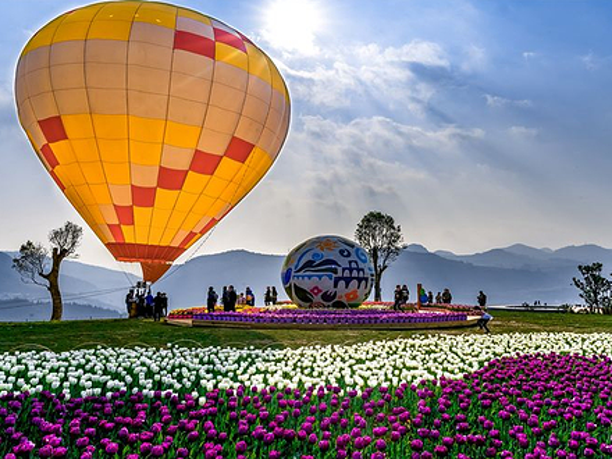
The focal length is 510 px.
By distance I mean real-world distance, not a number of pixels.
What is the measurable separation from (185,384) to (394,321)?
48.1ft

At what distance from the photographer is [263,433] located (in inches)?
196

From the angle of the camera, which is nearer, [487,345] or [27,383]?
[27,383]

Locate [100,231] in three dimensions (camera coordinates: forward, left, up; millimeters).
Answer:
(22301, 8786, -92)

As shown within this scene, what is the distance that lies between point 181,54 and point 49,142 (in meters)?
6.37

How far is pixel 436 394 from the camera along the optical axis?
750 centimetres

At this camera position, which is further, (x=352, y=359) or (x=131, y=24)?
(x=131, y=24)

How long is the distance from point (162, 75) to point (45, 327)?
1040 cm

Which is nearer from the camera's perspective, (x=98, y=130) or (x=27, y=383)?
(x=27, y=383)

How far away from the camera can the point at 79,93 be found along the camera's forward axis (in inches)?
759

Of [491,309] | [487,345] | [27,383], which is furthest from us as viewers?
[491,309]

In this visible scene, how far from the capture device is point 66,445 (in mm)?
5444

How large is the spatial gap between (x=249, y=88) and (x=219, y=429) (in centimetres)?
1741

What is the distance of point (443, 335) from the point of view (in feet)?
56.0

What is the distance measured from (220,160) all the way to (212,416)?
53.5 feet

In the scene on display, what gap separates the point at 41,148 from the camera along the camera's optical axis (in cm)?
2135

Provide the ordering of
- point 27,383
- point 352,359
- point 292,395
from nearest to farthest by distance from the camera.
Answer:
point 292,395 → point 27,383 → point 352,359

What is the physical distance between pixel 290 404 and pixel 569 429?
326cm

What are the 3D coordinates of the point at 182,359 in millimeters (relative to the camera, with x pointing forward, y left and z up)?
(9643, 2290, -2426)

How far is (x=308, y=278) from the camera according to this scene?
27.8m

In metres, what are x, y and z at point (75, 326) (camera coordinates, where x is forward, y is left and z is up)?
(20.91, 9.23, -3.88)

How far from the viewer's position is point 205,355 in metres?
10.6

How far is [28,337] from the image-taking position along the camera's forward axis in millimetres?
15704
